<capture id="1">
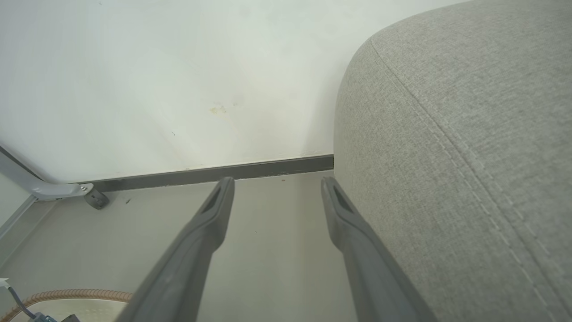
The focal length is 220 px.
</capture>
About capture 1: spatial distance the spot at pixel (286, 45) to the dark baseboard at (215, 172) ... 13.9 inches
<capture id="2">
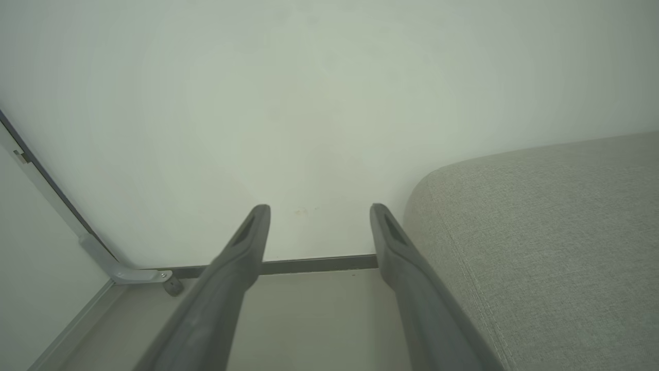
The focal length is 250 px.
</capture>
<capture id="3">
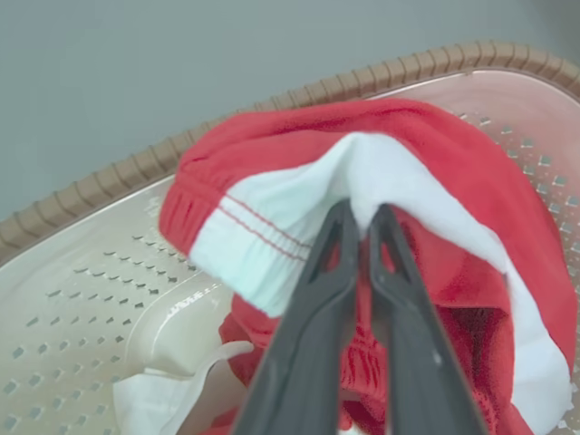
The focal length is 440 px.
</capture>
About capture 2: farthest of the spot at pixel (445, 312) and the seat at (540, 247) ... The seat at (540, 247)
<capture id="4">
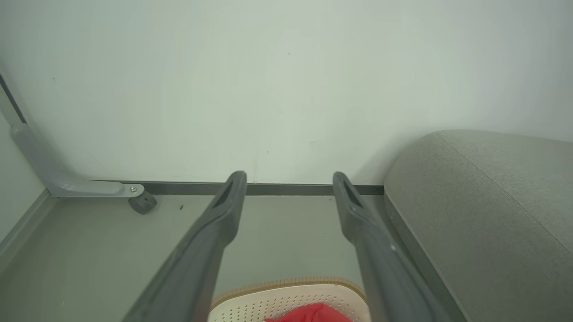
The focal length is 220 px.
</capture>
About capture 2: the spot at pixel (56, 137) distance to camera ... 22.5 inches
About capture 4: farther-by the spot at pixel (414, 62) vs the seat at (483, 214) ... 3.0 inches
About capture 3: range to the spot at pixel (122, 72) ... 12.9 inches
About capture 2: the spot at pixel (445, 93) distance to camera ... 16.6 inches
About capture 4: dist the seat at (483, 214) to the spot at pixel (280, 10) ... 21.1 inches
